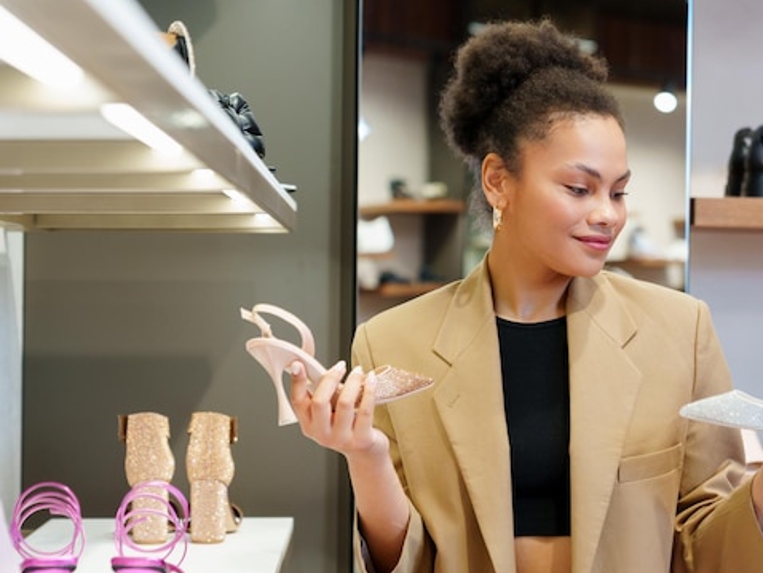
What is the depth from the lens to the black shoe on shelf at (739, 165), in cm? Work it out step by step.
Opposite edges: (744, 127), (732, 197)
Physical size across the line of sight ≈ 17.0 cm
Size in pixels = √((744 − 732)² + (197 − 127)²) = 71 px
Focal length ≈ 1120 px
Distance = focal length × physical size ÷ size in pixels = 1120 × 17.0 ÷ 71 = 268.2 cm
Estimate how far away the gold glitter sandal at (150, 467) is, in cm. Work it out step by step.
Opposite edges: (144, 412), (157, 544)
Physical size across the line of sight ≈ 24.6 cm
Size in pixels = √((157 − 144)² + (544 − 412)²) = 133 px
Distance = focal length × physical size ÷ size in pixels = 1120 × 24.6 ÷ 133 = 207.2 cm
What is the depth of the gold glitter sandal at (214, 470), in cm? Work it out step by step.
Opposite edges: (209, 411), (211, 544)
Physical size across the line of sight ≈ 25.1 cm
Size in pixels = √((211 − 209)² + (544 − 411)²) = 133 px
Distance = focal length × physical size ÷ size in pixels = 1120 × 25.1 ÷ 133 = 211.4 cm
